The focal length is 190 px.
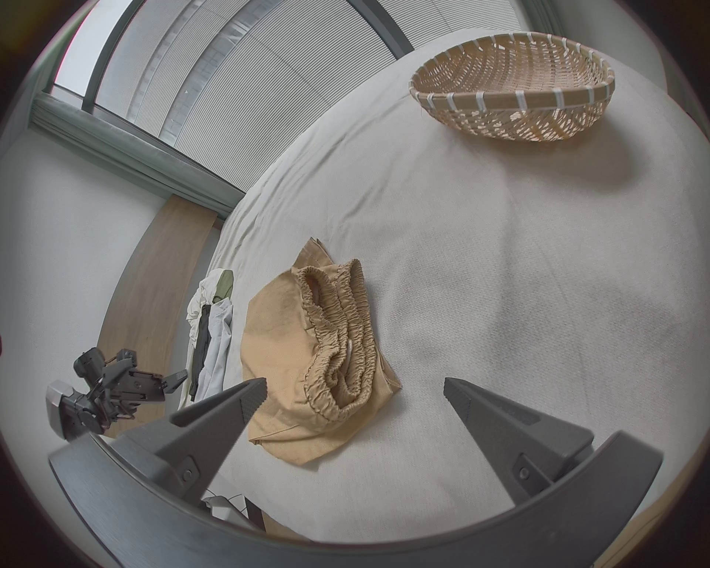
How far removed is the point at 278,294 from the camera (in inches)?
10.71

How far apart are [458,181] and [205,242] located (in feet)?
4.85

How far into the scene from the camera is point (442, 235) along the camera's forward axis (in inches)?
6.68

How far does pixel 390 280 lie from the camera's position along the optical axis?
19.4cm

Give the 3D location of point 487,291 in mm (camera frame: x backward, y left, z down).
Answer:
(-128, -102, 5)

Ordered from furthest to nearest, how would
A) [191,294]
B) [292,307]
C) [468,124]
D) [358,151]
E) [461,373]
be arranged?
[191,294] → [358,151] → [292,307] → [468,124] → [461,373]

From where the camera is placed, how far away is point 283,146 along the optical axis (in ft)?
3.36

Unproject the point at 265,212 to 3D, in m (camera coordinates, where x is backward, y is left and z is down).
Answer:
(-0.584, 0.298, -0.244)

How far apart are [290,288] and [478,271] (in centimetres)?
22.4

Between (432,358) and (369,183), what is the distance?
0.26 m

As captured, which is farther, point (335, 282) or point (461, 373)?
point (335, 282)

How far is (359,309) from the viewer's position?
0.617ft

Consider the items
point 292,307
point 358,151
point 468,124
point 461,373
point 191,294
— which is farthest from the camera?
point 191,294

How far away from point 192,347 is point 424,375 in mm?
952

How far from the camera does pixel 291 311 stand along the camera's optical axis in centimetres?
25.4

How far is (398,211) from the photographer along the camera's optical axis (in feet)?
0.72

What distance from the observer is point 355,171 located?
1.060 feet

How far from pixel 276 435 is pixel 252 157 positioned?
4.818 feet

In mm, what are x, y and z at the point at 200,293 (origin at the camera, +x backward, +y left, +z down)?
(-610, 588, 31)

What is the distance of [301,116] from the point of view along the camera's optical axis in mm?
886

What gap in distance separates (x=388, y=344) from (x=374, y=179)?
0.24 m

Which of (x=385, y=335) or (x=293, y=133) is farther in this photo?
(x=293, y=133)

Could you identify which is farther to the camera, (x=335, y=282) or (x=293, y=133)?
(x=293, y=133)
